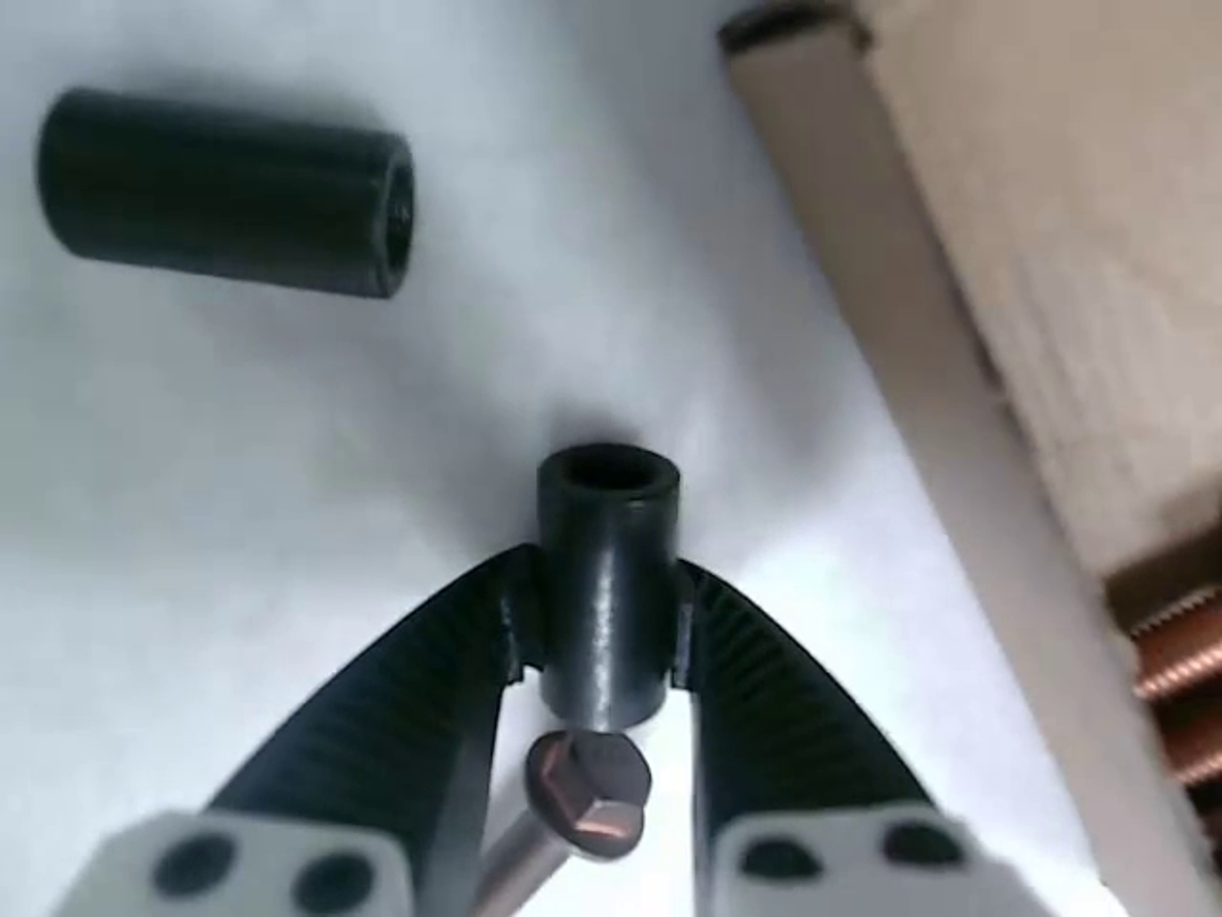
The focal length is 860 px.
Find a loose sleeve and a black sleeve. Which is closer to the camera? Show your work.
Loose sleeve: pixel (226, 191), depth ≈ 7.9 cm
Black sleeve: pixel (608, 518), depth ≈ 10.2 cm
Depths: 7.9 < 10.2
Closer to the camera: loose sleeve
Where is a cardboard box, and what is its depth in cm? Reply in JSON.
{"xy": [898, 365], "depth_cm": 9.7}
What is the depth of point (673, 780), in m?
0.135
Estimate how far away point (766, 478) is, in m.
0.109
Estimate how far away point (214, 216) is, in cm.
8.0
